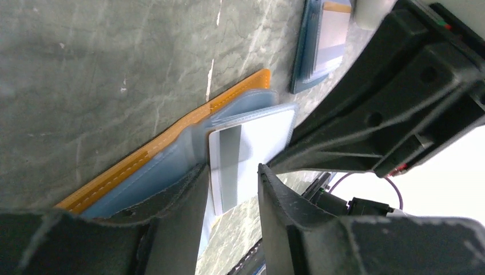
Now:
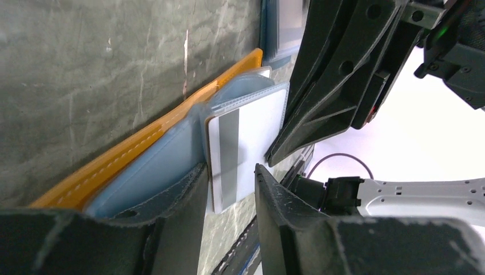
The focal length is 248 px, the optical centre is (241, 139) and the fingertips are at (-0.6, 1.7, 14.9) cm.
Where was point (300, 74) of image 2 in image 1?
[324, 109]
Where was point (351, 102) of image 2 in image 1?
[377, 150]
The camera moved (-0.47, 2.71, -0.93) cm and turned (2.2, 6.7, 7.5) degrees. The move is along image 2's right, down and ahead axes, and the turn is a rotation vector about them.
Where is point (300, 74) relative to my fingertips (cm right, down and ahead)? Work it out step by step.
Same point in image 1: (324, 109)
Lens distortion: small
With the camera's turn undone = (324, 109) rotated by (-2.2, -6.7, -7.5) degrees = (289, 111)
Disparity in y = 111 - 74 = 37 px
Pixels from centre = 111 - 139 = -28 px
Depth = (focal length * move down - pixels from centre * move ahead) / disparity = (248 * 2.71 - (-28) * (-0.93)) / 37 = (672.08 - 26.04) / 37 = 646.04 / 37 = 17.5 cm
Right of the camera = (x - centre x) * depth / focal length = (300 - 241) * 17.5 / 248 = 4.2 cm
Down from the camera = (y - centre y) * depth / focal length = (74 - 139) * 17.5 / 248 = -4.6 cm
Offset = (right, down, depth) - fingertips = (4.2, -4.6, 17.5) - (-0.6, 1.7, 14.9) = (4.8, -6.3, 2.6) cm
Is that point where the fingertips would close? no
